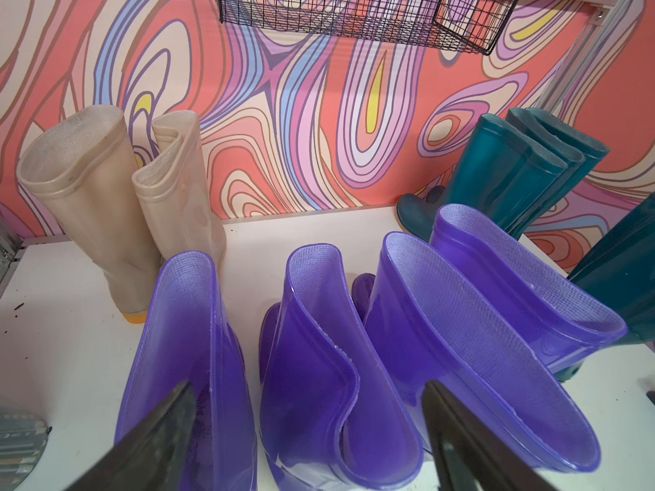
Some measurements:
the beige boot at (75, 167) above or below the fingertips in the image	above
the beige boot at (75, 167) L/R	left
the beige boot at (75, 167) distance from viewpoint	261 millimetres
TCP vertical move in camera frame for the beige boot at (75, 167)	up
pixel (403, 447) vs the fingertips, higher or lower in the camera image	lower
